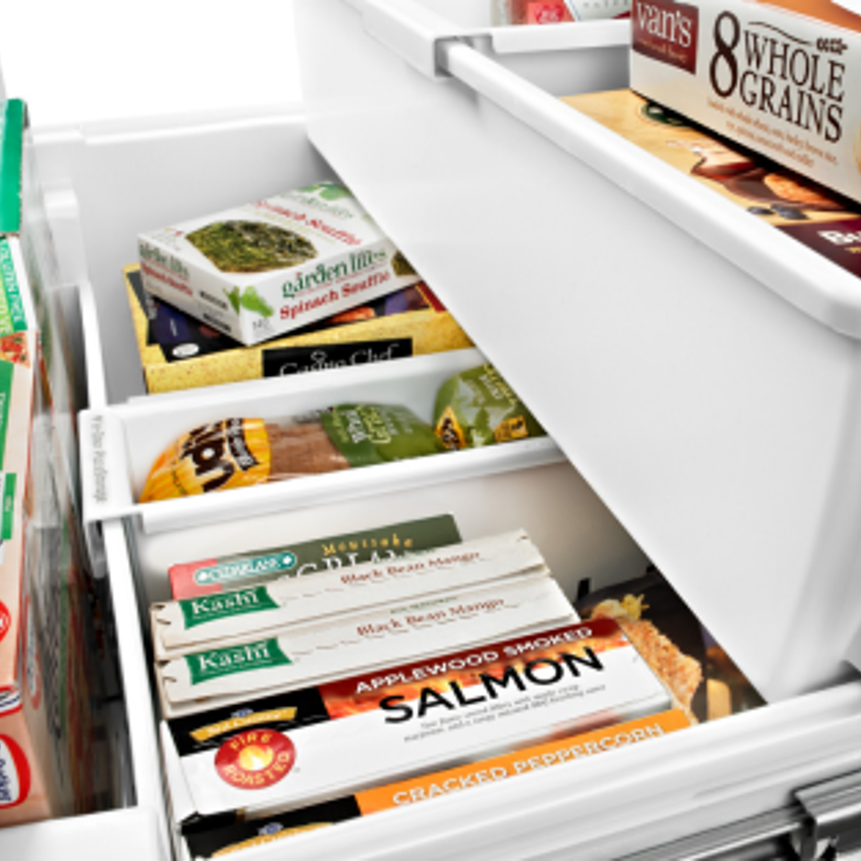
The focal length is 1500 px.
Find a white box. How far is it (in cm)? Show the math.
Location: (273, 262)
Endpoints: (144, 276), (397, 251)
Size in the image = sqrt((397 - 144)**2 + (276 - 251)**2) = 254 px
Actual size ~ 15.3 cm
Depth = focal length * actual size / size in the image = 1500 * 15.3 / 254 = 90.4 cm
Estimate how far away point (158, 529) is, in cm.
72.9
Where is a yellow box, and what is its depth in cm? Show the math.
Location: (290, 353)
Endpoints: (138, 347), (466, 334)
Size in the image = sqrt((466 - 138)**2 + (347 - 334)**2) = 328 px
Actual size ~ 19.4 cm
Depth = focal length * actual size / size in the image = 1500 * 19.4 / 328 = 88.7 cm
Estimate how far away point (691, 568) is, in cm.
58.7
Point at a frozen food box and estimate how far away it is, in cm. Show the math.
Location: (422, 788)
Endpoints: (185, 843), (686, 716)
Size in the image = sqrt((686 - 185)**2 + (843 - 716)**2) = 517 px
Actual size ~ 19.8 cm
Depth = focal length * actual size / size in the image = 1500 * 19.8 / 517 = 57.4 cm
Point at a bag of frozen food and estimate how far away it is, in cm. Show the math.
Location: (287, 449)
Endpoints: (149, 474), (427, 427)
Size in the image = sqrt((427 - 149)**2 + (474 - 427)**2) = 282 px
Actual size ~ 15.0 cm
Depth = focal length * actual size / size in the image = 1500 * 15.0 / 282 = 79.8 cm
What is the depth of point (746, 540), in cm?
55.1
